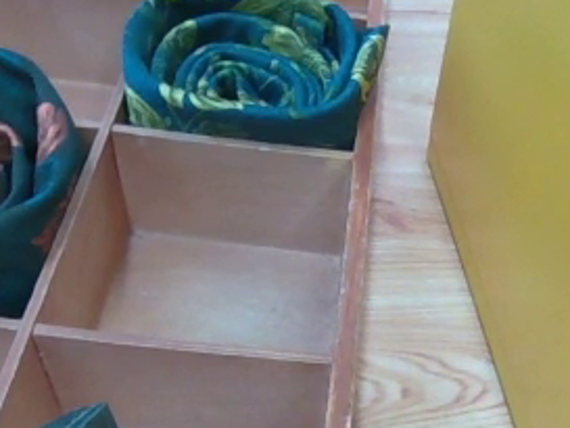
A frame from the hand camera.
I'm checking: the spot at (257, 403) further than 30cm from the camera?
no
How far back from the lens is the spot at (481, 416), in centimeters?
That's 25.6cm.
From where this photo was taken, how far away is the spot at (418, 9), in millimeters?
Roughly 432mm from the viewpoint.
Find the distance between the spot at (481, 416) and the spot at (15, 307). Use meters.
Estimated: 0.147m.
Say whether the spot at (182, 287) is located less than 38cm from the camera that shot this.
yes
